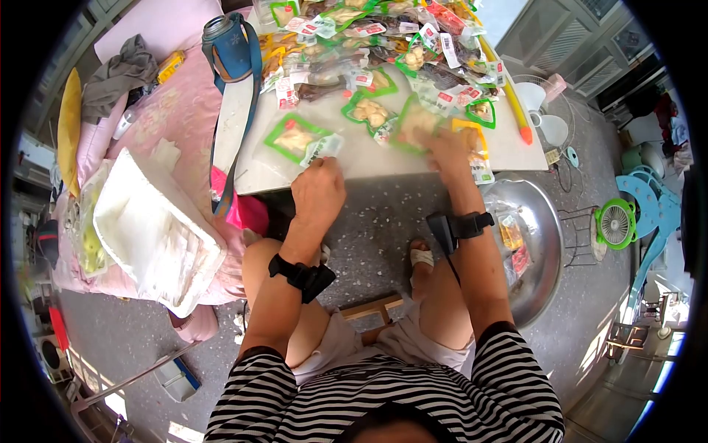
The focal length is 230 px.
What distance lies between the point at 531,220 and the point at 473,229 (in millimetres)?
890

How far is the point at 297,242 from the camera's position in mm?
316

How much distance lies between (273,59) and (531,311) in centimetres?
132.9

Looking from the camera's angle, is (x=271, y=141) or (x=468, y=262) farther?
(x=271, y=141)

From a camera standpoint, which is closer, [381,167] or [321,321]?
[381,167]

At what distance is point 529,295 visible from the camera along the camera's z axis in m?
0.780

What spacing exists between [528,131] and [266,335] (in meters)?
0.701

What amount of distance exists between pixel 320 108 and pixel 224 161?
218 mm

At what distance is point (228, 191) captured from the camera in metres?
0.364

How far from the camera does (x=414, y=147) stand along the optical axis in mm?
358

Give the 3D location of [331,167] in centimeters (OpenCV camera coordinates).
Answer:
(-3.5, -8.1, 32.7)

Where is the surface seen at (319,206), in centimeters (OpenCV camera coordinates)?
(-5.0, -2.2, 31.6)

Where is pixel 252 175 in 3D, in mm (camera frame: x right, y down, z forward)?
(-187, -85, 379)

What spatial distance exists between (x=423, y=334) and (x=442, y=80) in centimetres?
54.1

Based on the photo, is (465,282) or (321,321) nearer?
(465,282)

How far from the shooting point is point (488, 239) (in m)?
0.303

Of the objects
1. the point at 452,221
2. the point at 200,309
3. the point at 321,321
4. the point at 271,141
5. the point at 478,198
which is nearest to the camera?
the point at 478,198

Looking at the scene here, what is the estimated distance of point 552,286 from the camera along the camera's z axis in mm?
734

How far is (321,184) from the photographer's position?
315 mm

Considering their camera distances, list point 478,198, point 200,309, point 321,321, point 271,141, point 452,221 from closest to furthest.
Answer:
point 478,198, point 452,221, point 271,141, point 321,321, point 200,309

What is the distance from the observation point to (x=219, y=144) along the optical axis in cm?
39.1

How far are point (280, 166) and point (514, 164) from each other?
50.4cm

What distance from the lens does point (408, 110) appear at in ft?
1.171
